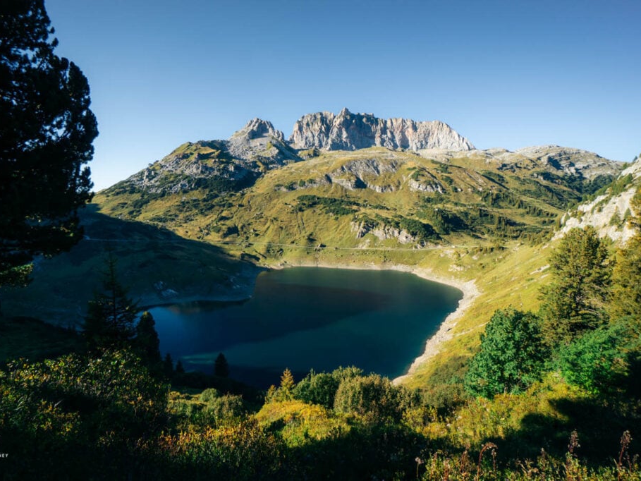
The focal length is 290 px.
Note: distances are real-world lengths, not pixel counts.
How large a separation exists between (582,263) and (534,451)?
110 feet

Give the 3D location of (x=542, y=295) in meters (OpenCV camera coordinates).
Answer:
(30.26, 7.51, 40.90)

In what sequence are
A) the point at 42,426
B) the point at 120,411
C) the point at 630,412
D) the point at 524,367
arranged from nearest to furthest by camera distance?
the point at 42,426
the point at 120,411
the point at 630,412
the point at 524,367

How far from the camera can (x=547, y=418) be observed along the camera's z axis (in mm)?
15624

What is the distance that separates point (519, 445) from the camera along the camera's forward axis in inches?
516

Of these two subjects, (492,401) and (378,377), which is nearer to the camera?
(492,401)

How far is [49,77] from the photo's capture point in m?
11.6

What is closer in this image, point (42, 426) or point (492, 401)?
point (42, 426)

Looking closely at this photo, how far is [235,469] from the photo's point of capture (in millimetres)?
8951

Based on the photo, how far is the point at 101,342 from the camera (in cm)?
2867

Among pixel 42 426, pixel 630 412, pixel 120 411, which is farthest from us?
pixel 630 412

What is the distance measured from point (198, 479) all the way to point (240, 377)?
79.2 metres

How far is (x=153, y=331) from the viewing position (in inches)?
2849

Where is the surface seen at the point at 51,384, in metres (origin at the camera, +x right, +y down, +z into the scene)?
(-12.06, 6.40, 12.10)

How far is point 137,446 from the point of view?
914 centimetres

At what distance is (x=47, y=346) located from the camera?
135 feet

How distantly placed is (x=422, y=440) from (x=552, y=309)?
35115 mm

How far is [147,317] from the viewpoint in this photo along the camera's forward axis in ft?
233

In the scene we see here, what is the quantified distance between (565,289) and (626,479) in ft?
119

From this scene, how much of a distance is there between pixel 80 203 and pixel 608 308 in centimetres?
5067

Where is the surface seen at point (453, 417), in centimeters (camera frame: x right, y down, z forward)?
(759, 1029, 1699)

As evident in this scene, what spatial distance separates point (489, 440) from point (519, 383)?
1901cm

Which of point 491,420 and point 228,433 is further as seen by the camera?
point 491,420
